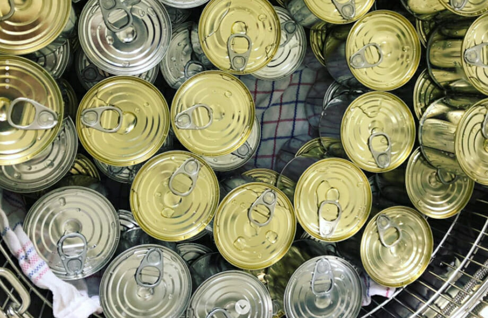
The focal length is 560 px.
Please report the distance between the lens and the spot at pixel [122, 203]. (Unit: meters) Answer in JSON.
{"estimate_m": 0.525}

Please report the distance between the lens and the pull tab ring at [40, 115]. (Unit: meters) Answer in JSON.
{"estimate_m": 0.421}

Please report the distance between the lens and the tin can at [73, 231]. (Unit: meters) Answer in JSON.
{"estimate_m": 0.459}

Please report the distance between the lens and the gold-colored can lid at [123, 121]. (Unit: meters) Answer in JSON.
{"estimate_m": 0.454}

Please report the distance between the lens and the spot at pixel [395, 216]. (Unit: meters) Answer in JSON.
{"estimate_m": 0.533}

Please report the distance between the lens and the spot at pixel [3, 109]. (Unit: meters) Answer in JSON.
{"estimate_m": 0.421}

